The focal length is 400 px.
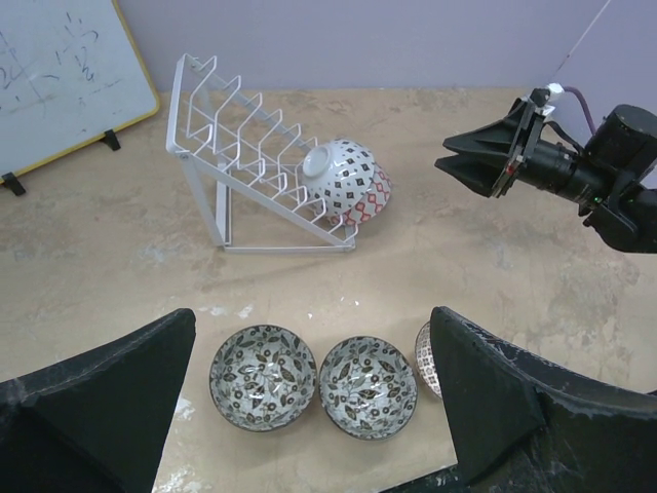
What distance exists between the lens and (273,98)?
771 mm

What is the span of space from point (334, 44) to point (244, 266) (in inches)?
18.34

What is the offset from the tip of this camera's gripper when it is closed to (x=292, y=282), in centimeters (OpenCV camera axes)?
(-5.1, 2.2, 42.1)

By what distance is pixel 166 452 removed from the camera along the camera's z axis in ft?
1.414

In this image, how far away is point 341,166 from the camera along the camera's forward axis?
1.731 ft

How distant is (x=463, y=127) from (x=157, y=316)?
69.1cm

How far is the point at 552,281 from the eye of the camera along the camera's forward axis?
0.667m

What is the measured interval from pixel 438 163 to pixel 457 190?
0.221 metres

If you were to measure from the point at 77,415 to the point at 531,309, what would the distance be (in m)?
0.661

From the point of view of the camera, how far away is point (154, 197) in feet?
1.956

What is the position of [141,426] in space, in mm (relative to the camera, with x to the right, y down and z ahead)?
(-53, 48, 108)

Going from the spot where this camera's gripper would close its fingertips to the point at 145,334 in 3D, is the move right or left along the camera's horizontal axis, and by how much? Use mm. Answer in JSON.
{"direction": "left", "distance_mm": 47}

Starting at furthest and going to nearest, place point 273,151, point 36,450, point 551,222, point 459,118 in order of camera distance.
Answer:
1. point 459,118
2. point 551,222
3. point 273,151
4. point 36,450

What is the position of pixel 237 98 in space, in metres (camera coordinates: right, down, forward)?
(-0.129, -0.204, 0.536)

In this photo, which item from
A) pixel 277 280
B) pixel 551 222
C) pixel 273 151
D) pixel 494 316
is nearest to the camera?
pixel 277 280

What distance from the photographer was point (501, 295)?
2.072ft

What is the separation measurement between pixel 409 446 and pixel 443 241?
324mm

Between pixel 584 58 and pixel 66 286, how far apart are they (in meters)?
1.105

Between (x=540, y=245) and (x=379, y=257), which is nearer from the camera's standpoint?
(x=379, y=257)

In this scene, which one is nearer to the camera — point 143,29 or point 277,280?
point 277,280

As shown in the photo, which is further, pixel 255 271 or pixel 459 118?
pixel 459 118

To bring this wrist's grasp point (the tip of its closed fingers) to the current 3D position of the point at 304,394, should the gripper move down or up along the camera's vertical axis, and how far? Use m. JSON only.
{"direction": "down", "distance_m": 0.140}

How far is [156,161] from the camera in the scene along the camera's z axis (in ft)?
2.072

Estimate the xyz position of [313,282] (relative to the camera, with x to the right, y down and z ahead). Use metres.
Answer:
(-0.029, 0.047, 0.576)

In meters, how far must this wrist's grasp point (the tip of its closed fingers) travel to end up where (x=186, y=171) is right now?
0.330

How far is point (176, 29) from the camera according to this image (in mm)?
646

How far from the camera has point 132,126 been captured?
657 mm
